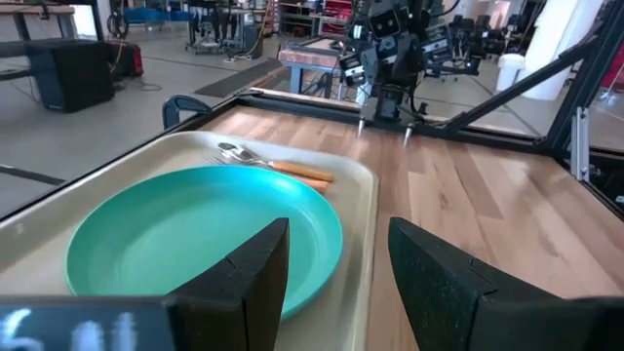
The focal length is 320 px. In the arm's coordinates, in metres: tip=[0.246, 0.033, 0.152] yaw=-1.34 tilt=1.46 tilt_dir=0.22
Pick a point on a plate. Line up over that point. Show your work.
Plate: at (196, 239)
Spot straight below the gripper: below the image
Gap right in the image ≈ -0.124 m
Gap up in the image ≈ 0.180 m
Image right, in the arm's axes = (cos(yaw), sin(yaw)) = (cos(-1.34), sin(-1.34)) = (0.229, -0.973)
Image up, in the arm's axes = (-sin(yaw), cos(yaw)) = (0.973, 0.229)
Move = gap right × image right + gap up × image up = -0.124 × (0.229, -0.973) + 0.180 × (0.973, 0.229) = (0.147, 0.162) m
Goal = tip + move = (0.246, 0.033) + (0.147, 0.162) = (0.393, 0.195) m
Length of the move = √(0.147² + 0.162²) = 0.219 m
Lined up before the move (within 0.02 m)? 0.219 ≥ 0.02, so no
